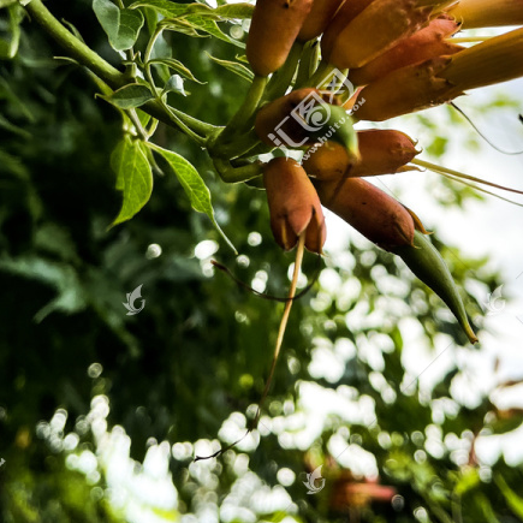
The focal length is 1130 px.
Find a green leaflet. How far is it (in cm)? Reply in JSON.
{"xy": [192, 186], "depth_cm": 34.2}
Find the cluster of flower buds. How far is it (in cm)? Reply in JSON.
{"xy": [390, 43], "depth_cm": 28.6}
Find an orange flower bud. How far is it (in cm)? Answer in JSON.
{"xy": [469, 70], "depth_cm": 28.6}
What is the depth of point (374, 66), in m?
0.296
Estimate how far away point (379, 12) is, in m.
0.283
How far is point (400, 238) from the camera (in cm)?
28.2
